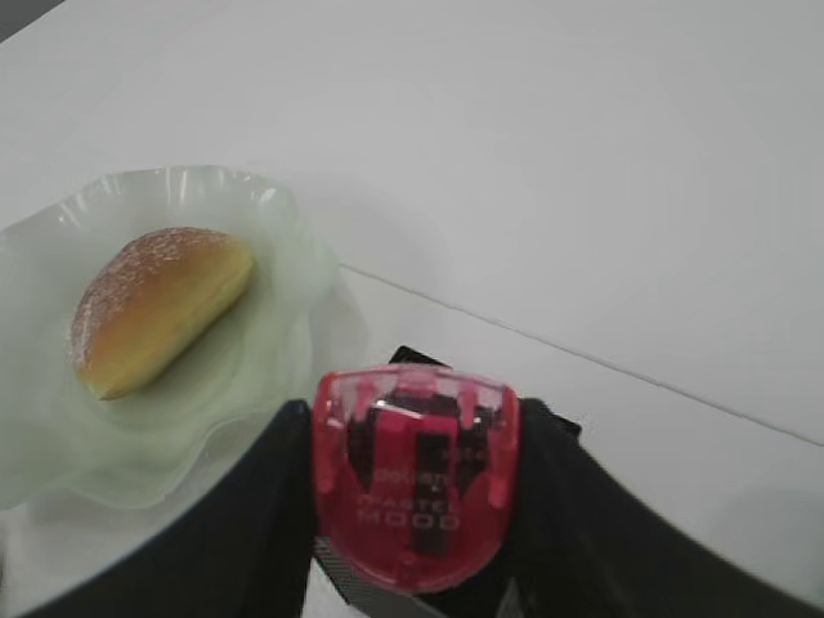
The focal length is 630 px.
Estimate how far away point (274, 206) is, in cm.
38.9
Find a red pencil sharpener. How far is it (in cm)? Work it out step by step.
Location: (415, 474)
Endpoints: (416, 363), (416, 592)
Size in pixels = 592 − 363 = 229 px
Real size ≈ 4.0 cm
Distance = focal length × real size / size in pixels = 630 × 4.0 / 229 = 11.0 cm
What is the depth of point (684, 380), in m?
0.337
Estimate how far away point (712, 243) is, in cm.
39.3
